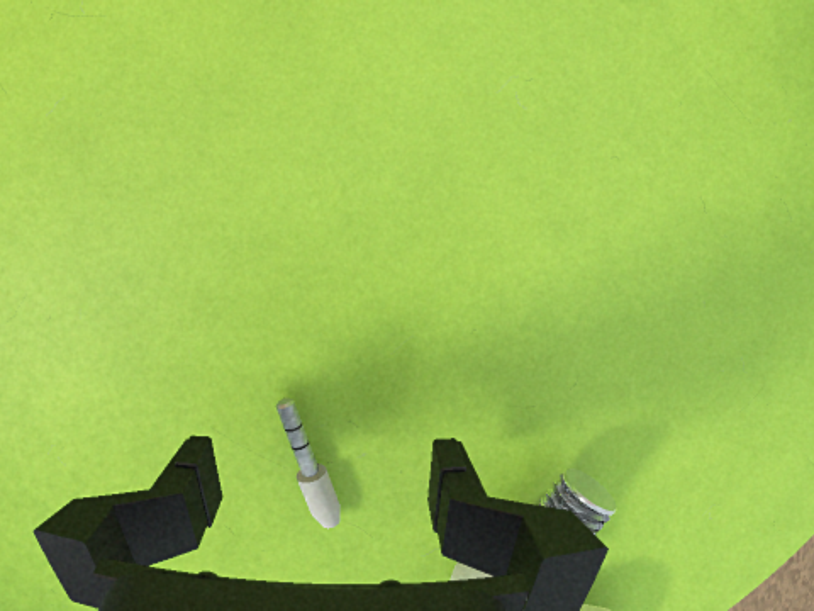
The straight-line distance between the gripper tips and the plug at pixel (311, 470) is 2.2 centimeters.
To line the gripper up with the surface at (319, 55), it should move 0.1 centimeters to the left and 12.1 centimeters up.
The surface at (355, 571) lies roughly 8.0 centimeters from the fingertips.
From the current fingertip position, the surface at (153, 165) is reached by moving 5.5 centimeters to the left, 9.0 centimeters up and 2.8 centimeters forward.
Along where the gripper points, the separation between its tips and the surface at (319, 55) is 2.8 centimeters.
